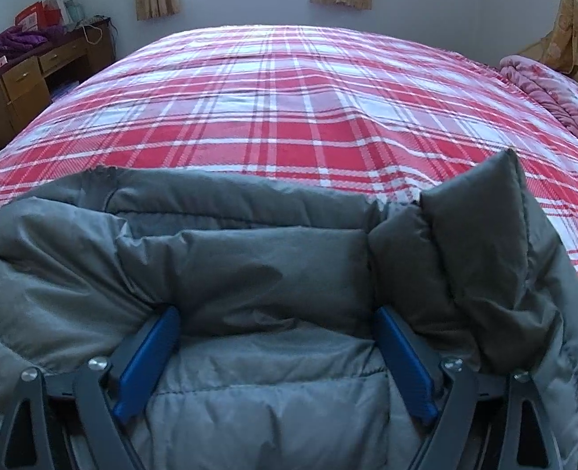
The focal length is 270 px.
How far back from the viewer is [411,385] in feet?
0.234

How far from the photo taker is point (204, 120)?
0.245 meters

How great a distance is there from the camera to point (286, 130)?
0.231m

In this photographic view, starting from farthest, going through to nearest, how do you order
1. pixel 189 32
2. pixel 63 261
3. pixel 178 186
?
pixel 189 32 > pixel 178 186 > pixel 63 261

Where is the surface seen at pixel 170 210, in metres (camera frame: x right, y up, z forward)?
(-0.061, 0.013, 0.131)

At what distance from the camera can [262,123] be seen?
24.0 centimetres

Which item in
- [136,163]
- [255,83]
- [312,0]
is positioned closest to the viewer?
[136,163]

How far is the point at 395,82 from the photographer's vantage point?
36.0cm

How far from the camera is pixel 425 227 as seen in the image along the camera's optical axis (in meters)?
0.105

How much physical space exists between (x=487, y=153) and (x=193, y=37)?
89.1 centimetres

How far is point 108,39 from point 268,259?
7.740ft

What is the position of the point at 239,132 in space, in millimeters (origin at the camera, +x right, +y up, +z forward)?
(-43, 90, 227)

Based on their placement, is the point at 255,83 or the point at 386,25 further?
the point at 386,25

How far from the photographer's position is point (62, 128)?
0.269 meters

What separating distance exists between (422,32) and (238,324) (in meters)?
2.169

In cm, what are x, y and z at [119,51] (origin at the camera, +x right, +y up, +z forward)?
(-132.0, 146.6, 150.0)

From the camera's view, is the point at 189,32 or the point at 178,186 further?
the point at 189,32

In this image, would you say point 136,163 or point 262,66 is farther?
point 262,66

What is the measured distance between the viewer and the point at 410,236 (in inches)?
4.19

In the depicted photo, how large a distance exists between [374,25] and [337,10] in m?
0.269

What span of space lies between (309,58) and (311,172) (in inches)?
13.87

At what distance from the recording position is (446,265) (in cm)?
9.8

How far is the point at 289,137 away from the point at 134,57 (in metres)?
0.681
